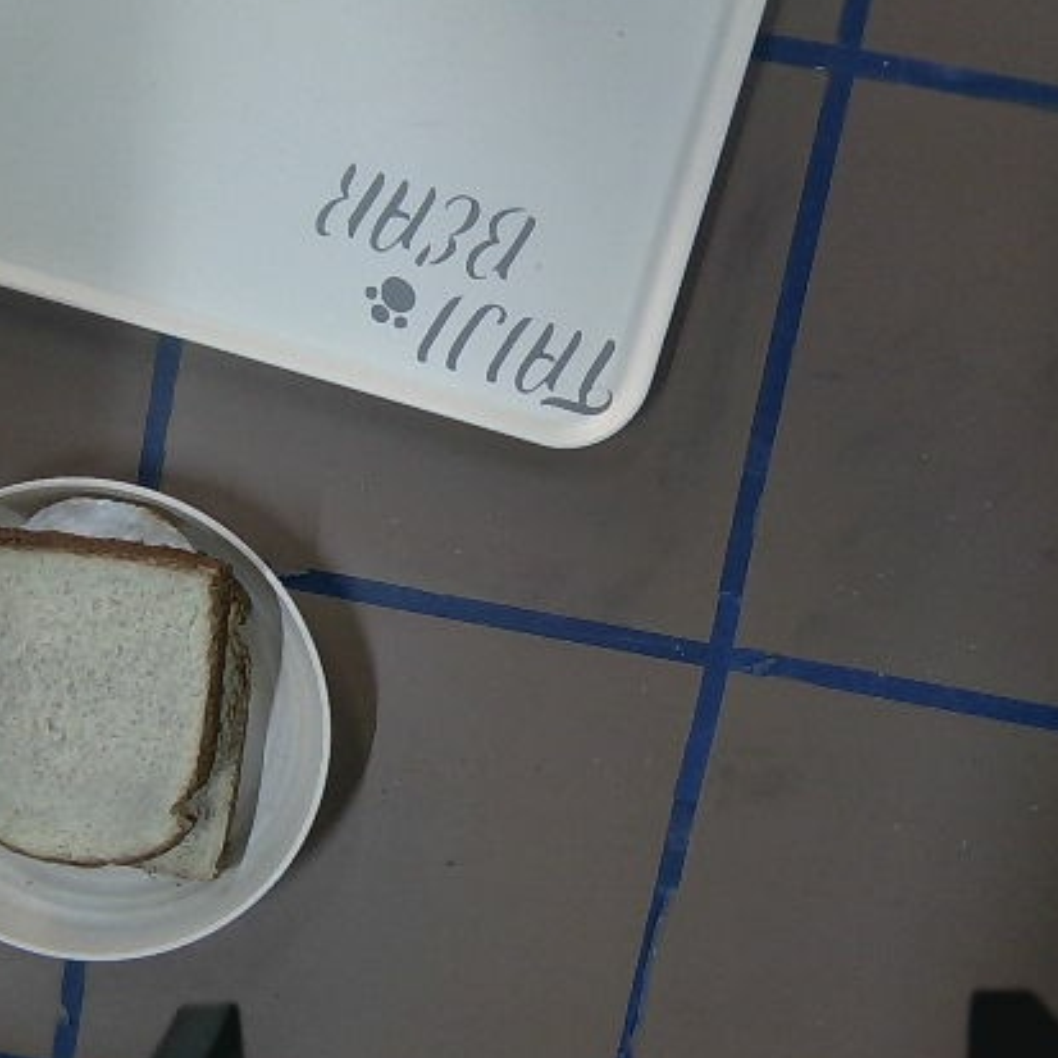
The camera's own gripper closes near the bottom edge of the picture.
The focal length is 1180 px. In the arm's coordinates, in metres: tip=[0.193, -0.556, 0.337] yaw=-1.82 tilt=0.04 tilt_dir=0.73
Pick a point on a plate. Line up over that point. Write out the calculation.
Plate: at (39, 908)
Going straight down, the gripper lands at: (571, 677)
Gap right in the picture ≈ -0.229 m
Gap up in the picture ≈ -0.097 m
Picture right, in the arm's axes = (cos(yaw), sin(yaw)) = (cos(-1.82), sin(-1.82)) = (-0.247, -0.969)
Picture up, in the arm's axes = (-sin(yaw), cos(yaw)) = (0.969, -0.247)
Move = gap right × picture right + gap up × picture up = -0.229 × (-0.247, -0.969) + (-0.097) × (0.969, -0.247) = (-0.037, 0.246) m
New position = tip + move = (0.193, -0.556) + (-0.037, 0.246) = (0.156, -0.310) m
Length of the move = √((-0.037)² + 0.246²) = 0.249 m
Lined up to begin with (within 0.02 m)? 0.249 ≥ 0.02, so no
